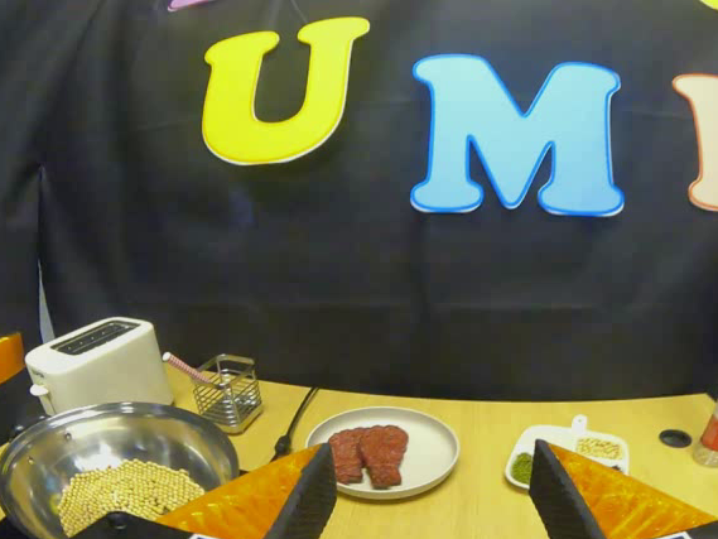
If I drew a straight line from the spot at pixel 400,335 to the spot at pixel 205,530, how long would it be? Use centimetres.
~62.4 centimetres
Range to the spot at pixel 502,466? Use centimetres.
~45.1 centimetres
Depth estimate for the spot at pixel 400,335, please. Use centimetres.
~69.2 centimetres
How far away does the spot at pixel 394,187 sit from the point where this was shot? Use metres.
~0.652 metres
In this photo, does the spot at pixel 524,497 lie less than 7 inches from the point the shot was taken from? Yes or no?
No
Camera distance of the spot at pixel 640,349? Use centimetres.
~57.4 centimetres
